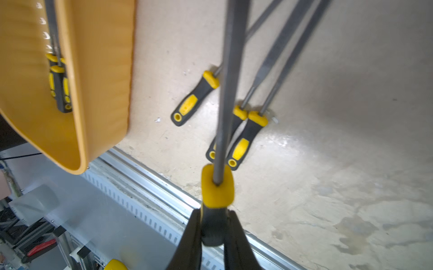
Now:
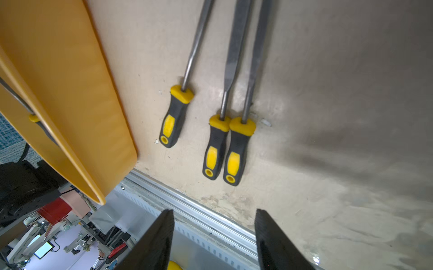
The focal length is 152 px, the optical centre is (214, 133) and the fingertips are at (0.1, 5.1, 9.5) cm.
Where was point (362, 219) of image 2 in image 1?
[322, 206]
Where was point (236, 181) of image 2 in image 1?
[237, 166]
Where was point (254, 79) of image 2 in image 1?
[280, 83]
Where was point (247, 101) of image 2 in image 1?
[269, 98]
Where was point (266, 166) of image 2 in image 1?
[262, 157]
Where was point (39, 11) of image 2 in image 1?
out of view
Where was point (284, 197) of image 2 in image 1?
[269, 187]
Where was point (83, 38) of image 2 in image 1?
out of view
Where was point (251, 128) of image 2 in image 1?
[265, 120]
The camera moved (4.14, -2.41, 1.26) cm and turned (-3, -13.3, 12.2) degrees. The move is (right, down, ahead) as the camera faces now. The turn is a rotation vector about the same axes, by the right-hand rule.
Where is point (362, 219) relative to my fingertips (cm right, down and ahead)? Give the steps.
Match in image 1: (322, 206)
Lens distortion: small
Corrected for the turn = (322, 206) rotated by (3, 13.3, -12.2) degrees = (400, 179)
Parallax in y = 179 - 219 = -40 px
Pixels from centre = 179 - 133 = 46 px
Depth = (focal length · move down - pixels from centre · move ahead) / parallax = (152 · (-2.41) - 46 · 1.26) / (-40) = (-366.32 - 57.96) / (-40) = -424.28 / (-40) = 10.6 cm
Right of the camera ≈ 10.4 cm
Down from the camera ≈ 5.6 cm
From the fingertips = (right, down, depth) - fingertips = (10.4, 5.6, 10.6) - (0.1, 5.1, 9.5) = (10.3, 0.5, 1.1) cm
Between the fingers? no
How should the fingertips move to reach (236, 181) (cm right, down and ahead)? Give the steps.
Match in image 1: (237, 166)
Lens distortion: small
Corrected for the turn = (237, 166) rotated by (3, 13.3, -12.2) degrees = (281, 150)
Parallax in x = 281 - 236 = 45 px
Pixels from centre = 281 - 214 = 67 px
Depth = (focal length · move right - pixels from centre · move ahead) / parallax = (152 · 4.14 - 67 · 1.26) / 45 = (629.28 - 84.42) / 45 = 544.86 / 45 = 12.1 cm
Right of the camera ≈ 1.8 cm
Down from the camera ≈ 3.5 cm
From the fingertips = (right, down, depth) - fingertips = (1.8, 3.5, 12.1) - (0.1, 5.1, 9.5) = (1.7, -1.6, 2.6) cm
Between the fingers? no
